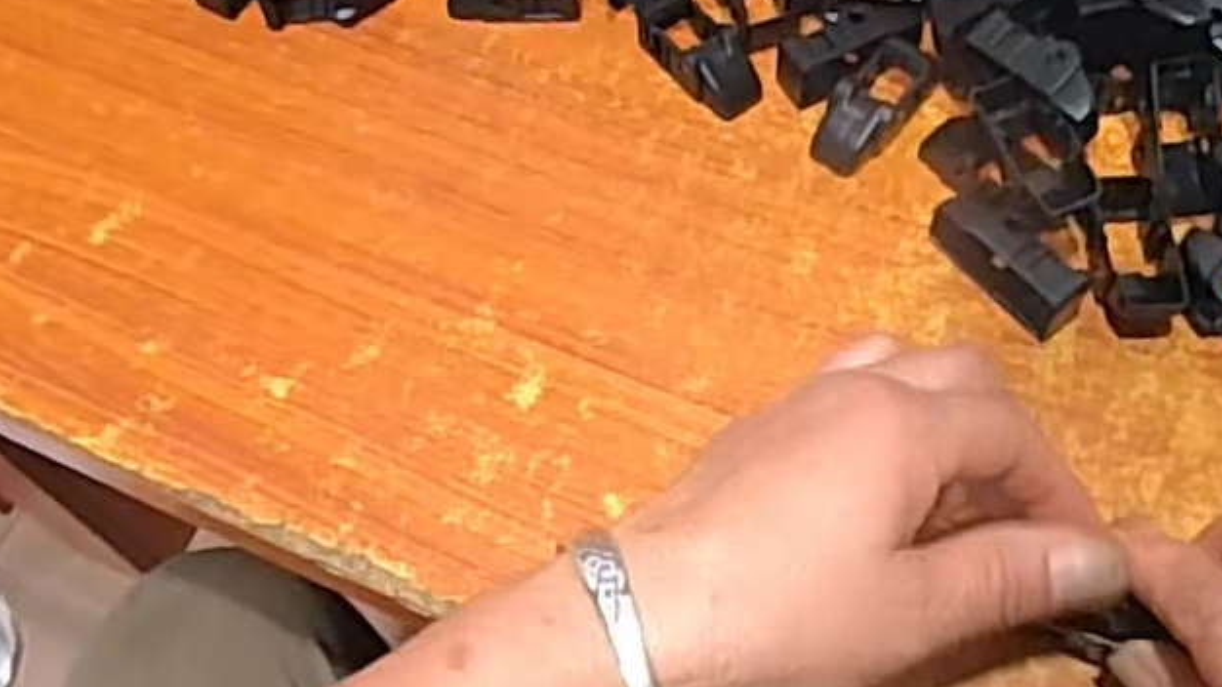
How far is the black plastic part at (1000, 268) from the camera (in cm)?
40.0
